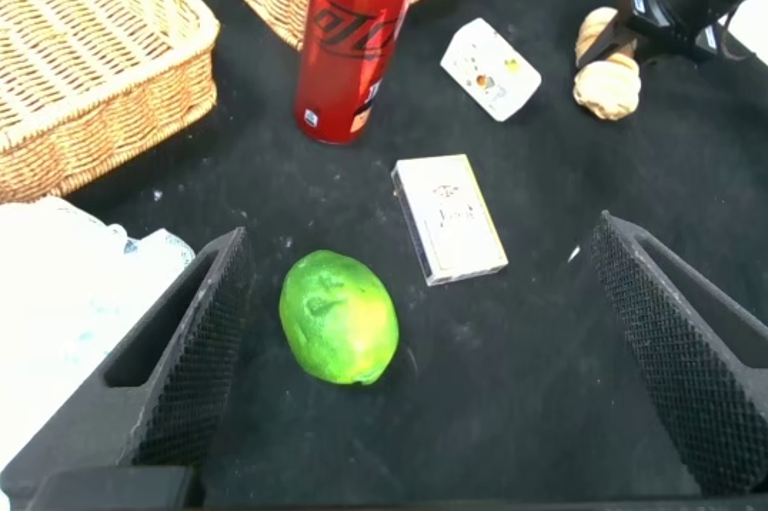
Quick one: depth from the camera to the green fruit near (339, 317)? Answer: About 0.246 m.
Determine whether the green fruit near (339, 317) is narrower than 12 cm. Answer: Yes.
